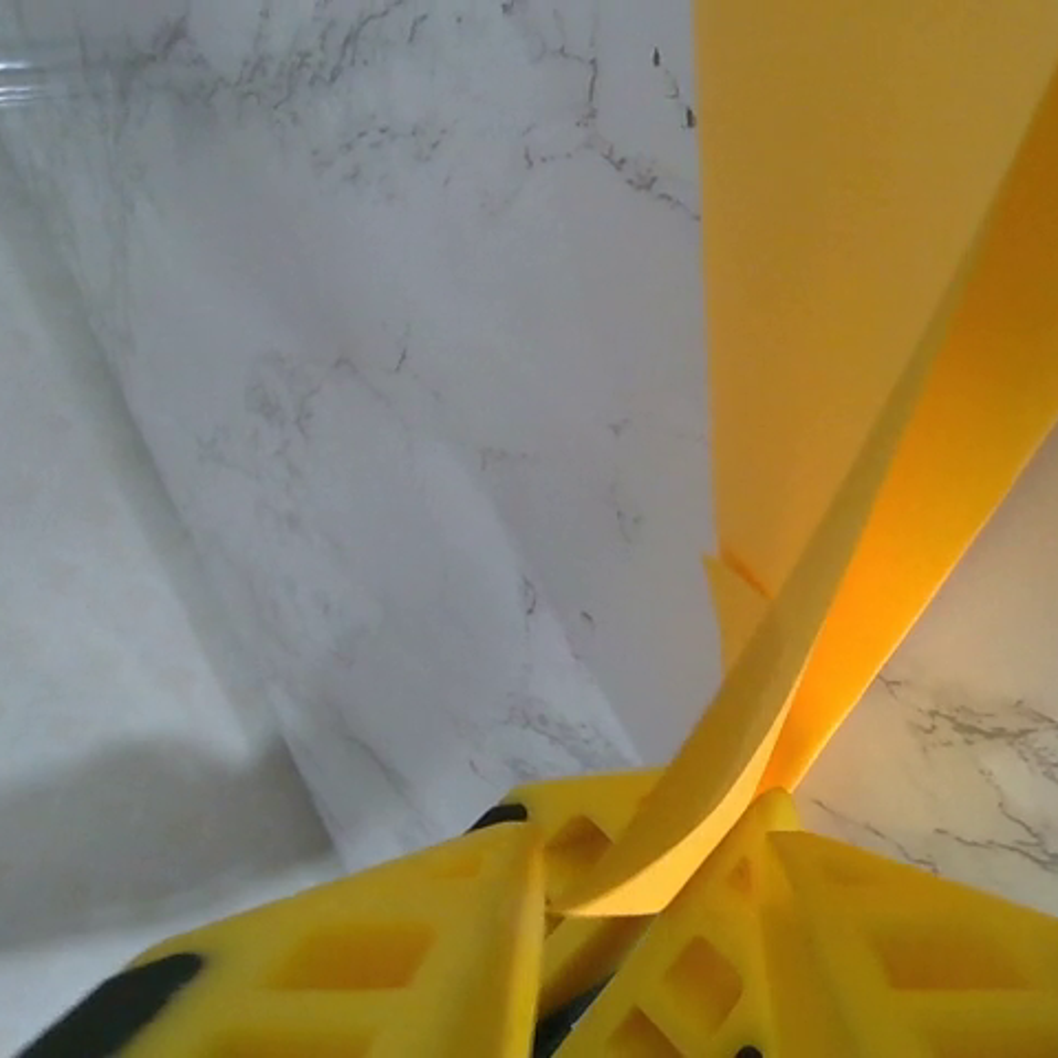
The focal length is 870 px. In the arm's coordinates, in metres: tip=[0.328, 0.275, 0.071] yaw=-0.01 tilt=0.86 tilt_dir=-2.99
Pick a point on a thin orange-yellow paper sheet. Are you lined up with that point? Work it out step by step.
Thin orange-yellow paper sheet: pixel (955, 186)
Spot straight below the gripper: (961, 647)
Error right in the picture ≈ -0.012 m
Error up in the picture ≈ 0.062 m
Picture right, in the arm's axes = (cos(yaw), sin(yaw)) = (cos(-0.01), sin(-0.01)) = (1.000, -0.010)
Picture up, in the arm's axes = (-sin(yaw), cos(yaw)) = (0.010, 1.000)
Move = error right × picture right + error up × picture up = -0.012 × (1.000, -0.010) + 0.062 × (0.010, 1.000) = (-0.011, 0.062) m
Goal = tip + move = (0.328, 0.275) + (-0.011, 0.062) = (0.317, 0.337) m
Length of the move = √((-0.011)² + 0.062²) = 0.063 m
Lined up (within 0.02 m)? 0.063 ≥ 0.02, so no
